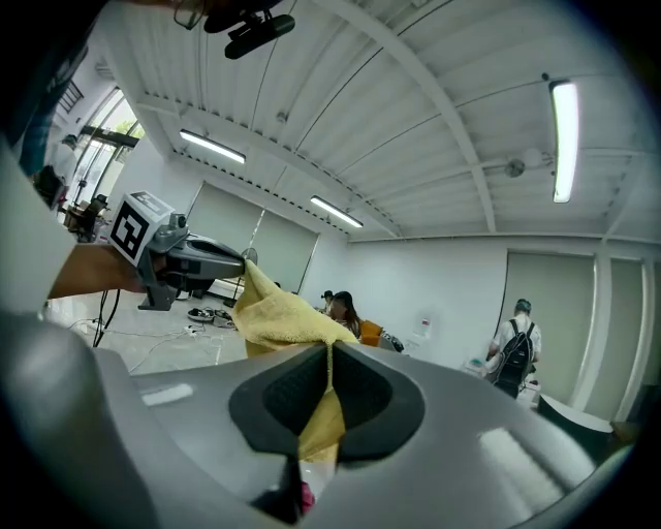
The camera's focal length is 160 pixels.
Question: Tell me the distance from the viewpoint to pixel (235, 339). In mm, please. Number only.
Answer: 2080

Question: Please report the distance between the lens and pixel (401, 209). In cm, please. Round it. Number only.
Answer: 275

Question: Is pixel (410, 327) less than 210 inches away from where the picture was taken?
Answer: Yes.

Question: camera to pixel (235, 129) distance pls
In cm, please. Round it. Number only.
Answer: 166

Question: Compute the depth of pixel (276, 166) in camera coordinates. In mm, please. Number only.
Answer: 2591

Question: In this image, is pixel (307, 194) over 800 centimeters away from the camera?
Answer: No.

